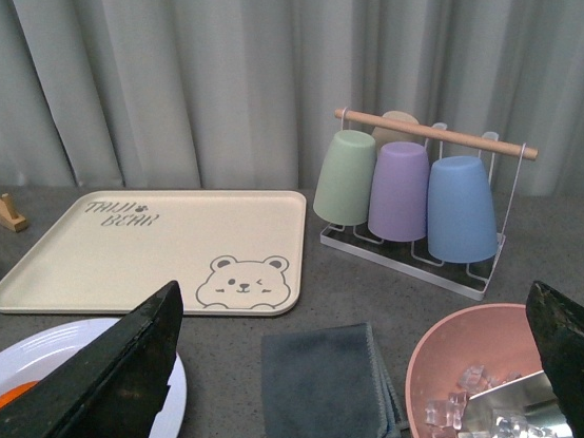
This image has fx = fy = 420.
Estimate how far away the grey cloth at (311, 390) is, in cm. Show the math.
Physical span ~ 12.1 cm
Edge pixels: (262, 397), (389, 381)
Span in pixels = sqrt((389 - 262)**2 + (397 - 381)**2) = 128 px
Depth = focal length * physical span / span in pixels = 420 * 12.1 / 128 = 39.7 cm
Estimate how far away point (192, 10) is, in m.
0.605
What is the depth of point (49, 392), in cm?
6.5
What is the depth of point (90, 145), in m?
0.713
